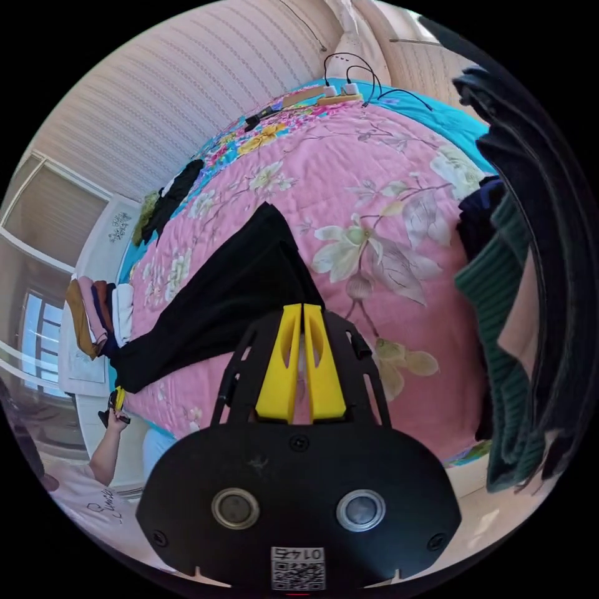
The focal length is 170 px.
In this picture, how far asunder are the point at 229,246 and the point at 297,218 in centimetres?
15.4

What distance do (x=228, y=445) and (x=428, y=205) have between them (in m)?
0.319

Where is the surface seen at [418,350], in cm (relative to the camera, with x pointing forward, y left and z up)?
(16.3, -13.0, -4.9)

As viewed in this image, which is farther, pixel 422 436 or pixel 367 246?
pixel 367 246

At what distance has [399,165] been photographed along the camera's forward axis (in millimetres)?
232

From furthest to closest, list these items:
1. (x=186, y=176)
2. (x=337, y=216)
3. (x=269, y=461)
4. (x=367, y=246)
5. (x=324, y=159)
(x=186, y=176) > (x=324, y=159) > (x=337, y=216) > (x=367, y=246) > (x=269, y=461)

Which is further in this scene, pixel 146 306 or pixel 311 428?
pixel 146 306

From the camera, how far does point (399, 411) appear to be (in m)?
0.156

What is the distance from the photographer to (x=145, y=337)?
0.498 meters

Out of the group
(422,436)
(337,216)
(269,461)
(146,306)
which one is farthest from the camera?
(146,306)

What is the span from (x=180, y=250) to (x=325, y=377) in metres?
0.649

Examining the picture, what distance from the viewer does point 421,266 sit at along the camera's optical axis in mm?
185

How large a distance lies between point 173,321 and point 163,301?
0.189m

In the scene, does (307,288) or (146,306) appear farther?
(146,306)

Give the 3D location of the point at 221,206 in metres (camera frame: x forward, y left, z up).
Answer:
(0.432, 0.232, 0.292)

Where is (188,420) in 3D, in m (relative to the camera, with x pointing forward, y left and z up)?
(0.306, 0.263, -0.267)

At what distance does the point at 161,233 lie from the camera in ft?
2.237

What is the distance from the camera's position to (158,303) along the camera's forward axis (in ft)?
1.704

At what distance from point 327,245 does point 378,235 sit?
75 millimetres

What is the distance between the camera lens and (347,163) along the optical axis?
283 millimetres

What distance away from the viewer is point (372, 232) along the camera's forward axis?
21.8cm

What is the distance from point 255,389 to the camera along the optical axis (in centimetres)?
6.6

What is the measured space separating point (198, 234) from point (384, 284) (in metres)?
0.528
